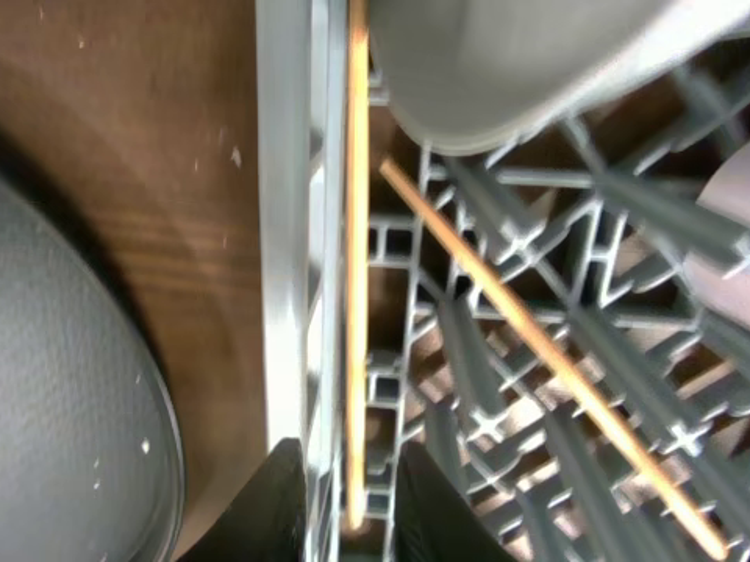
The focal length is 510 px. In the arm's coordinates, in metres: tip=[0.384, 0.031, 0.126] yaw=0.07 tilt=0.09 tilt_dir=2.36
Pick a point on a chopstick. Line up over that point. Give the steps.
Chopstick: pixel (507, 302)
Where the gripper would land: (360, 265)
Offset right in the image ≈ 0.055 m
Offset up in the image ≈ -0.010 m
Image right, in the arm's axes = (cos(yaw), sin(yaw)) = (cos(0.07), sin(0.07)) = (0.998, 0.070)
Image up, in the arm's axes = (-sin(yaw), cos(yaw)) = (-0.070, 0.998)
Move = offset right · image right + offset up · image up = 0.055 · (0.998, 0.070) + (-0.010) · (-0.070, 0.998) = (0.056, -0.006) m
Goal = tip + move = (0.384, 0.031) + (0.056, -0.006) = (0.440, 0.025) m
Distance to move = √(0.056² + (-0.006)²) = 0.056 m
Already lined up (within 0.02 m)? 0.056 ≥ 0.02, so no
